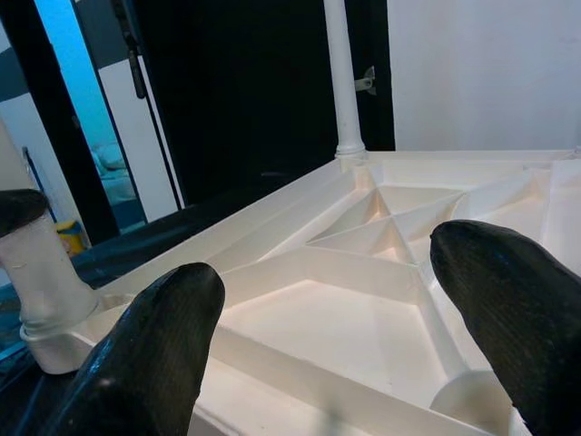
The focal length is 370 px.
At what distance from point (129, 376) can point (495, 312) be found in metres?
0.070

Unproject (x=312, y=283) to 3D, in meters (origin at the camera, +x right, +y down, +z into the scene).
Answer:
(0.018, 0.060, 0.312)

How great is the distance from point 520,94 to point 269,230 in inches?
18.17

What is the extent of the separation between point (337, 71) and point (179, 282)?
463 millimetres

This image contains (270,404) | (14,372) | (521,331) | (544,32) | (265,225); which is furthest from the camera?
(544,32)

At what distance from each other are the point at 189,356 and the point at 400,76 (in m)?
0.704

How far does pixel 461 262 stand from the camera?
0.087 metres

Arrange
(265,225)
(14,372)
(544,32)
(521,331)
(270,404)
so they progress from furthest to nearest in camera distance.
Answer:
(544,32) > (265,225) > (14,372) > (270,404) > (521,331)

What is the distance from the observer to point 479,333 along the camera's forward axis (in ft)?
0.269

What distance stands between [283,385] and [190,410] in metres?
0.132

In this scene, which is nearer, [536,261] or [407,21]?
[536,261]

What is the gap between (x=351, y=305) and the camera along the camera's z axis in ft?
0.915

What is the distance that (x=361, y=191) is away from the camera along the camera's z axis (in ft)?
1.621

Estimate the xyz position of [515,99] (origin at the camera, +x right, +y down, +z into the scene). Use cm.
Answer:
(34.7, -17.6, 56.9)

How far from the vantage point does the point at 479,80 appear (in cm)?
59.6

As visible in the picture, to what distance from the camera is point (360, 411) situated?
0.168m

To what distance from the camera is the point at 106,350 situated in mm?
64

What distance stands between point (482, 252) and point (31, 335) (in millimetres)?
282

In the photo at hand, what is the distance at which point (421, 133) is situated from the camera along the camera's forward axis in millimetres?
681

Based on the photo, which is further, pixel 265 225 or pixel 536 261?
pixel 265 225

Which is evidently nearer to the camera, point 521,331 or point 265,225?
point 521,331

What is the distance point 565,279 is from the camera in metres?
0.065

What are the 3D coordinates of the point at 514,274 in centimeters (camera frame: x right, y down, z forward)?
(4.3, 1.2, 7.0)
